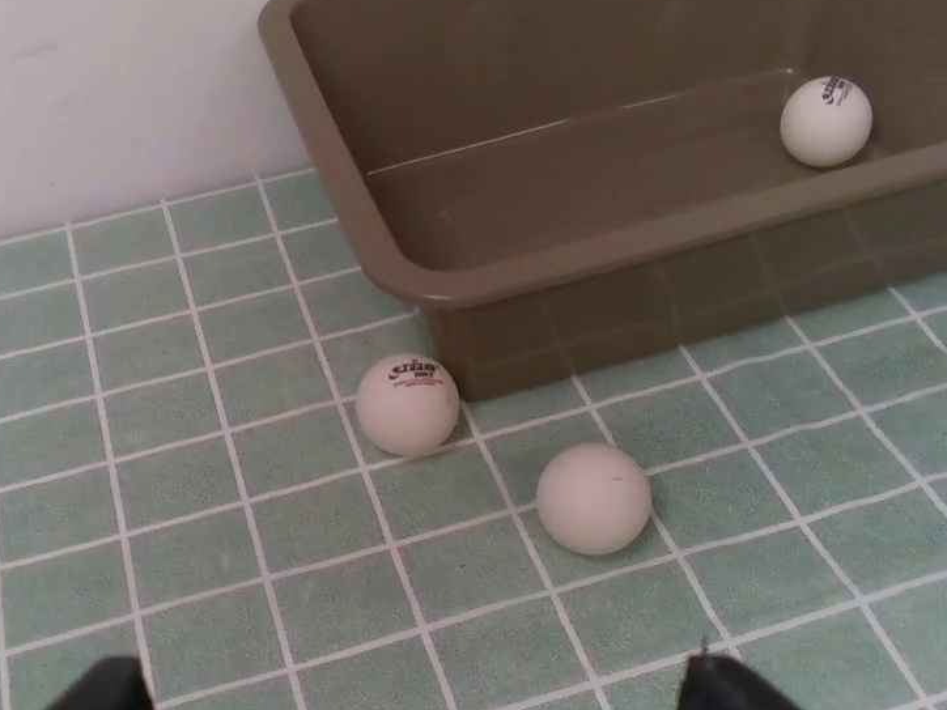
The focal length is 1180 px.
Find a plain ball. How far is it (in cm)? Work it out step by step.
Pixel: (594, 484)
Endpoints: (536, 499), (650, 499)
Apparent span = 650 - 536 = 114 px
Actual span: about 3.9 cm
Distance = focal length * actual span / apparent span = 1180 * 3.9 / 114 = 40.4 cm
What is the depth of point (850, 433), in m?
0.457
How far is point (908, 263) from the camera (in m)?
0.484
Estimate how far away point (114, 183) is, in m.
0.582
